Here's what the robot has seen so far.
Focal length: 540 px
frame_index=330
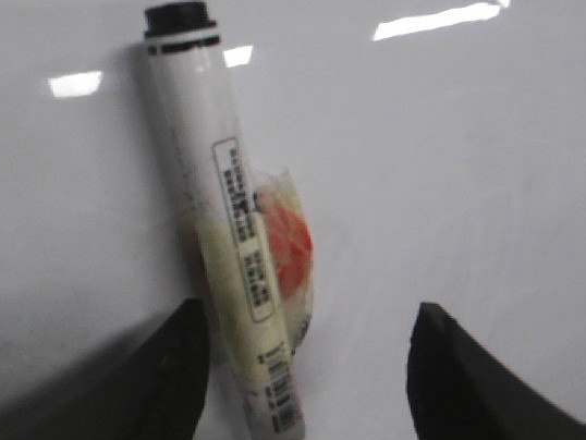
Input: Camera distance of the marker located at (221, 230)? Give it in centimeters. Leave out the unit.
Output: 11.7
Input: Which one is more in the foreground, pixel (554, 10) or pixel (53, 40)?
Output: pixel (53, 40)
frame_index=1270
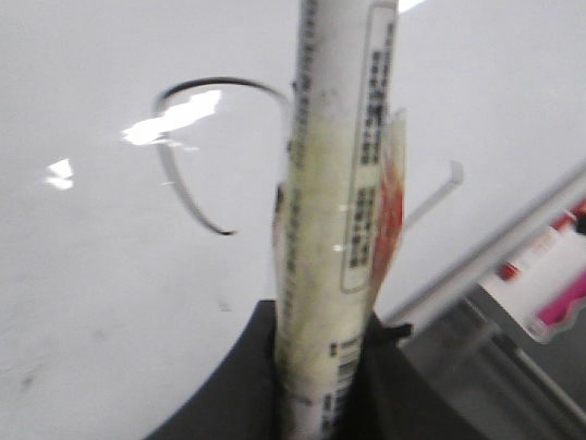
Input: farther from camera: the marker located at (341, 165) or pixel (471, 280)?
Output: pixel (471, 280)
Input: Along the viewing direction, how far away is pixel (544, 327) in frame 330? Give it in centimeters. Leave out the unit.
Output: 22.4
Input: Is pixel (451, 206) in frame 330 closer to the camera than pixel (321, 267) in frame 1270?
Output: No
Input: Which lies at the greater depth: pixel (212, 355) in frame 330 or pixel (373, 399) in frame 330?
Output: pixel (373, 399) in frame 330
